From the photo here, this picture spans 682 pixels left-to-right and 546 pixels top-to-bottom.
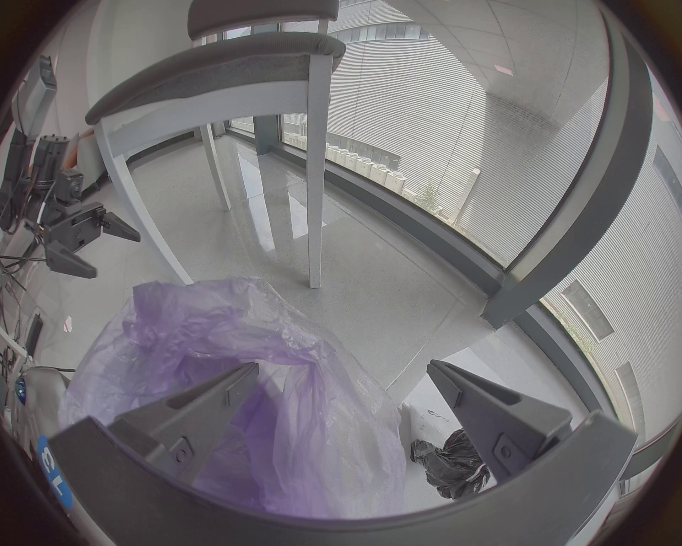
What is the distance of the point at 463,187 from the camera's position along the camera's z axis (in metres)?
0.442

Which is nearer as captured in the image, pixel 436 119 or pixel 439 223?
pixel 436 119

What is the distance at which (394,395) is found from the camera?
30.4cm

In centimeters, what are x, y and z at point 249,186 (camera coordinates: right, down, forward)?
(-40.0, -38.4, 71.1)

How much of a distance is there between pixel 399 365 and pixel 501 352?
0.294 metres

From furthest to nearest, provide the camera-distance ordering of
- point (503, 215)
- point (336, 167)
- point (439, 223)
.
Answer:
point (336, 167) > point (439, 223) > point (503, 215)

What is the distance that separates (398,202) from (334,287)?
39.2 cm

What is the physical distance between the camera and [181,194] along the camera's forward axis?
66.6cm

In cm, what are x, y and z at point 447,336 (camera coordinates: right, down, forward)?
(24.9, 14.6, 37.9)

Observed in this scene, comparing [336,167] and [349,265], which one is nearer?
[349,265]

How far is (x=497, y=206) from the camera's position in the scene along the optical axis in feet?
1.240

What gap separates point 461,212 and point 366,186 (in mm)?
357

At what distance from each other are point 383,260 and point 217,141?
1955 millimetres

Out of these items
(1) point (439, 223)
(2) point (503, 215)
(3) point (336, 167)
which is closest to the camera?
(2) point (503, 215)

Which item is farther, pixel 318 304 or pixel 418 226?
pixel 418 226

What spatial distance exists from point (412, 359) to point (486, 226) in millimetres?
419

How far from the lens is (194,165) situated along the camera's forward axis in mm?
900

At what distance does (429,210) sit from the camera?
22.62 inches

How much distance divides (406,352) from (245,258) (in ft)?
1.509

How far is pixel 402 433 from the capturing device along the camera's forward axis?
0.262 m

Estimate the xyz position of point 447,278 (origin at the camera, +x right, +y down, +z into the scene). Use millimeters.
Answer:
(308, 14, 482)

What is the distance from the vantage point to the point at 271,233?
0.532 m

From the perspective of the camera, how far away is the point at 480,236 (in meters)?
0.461
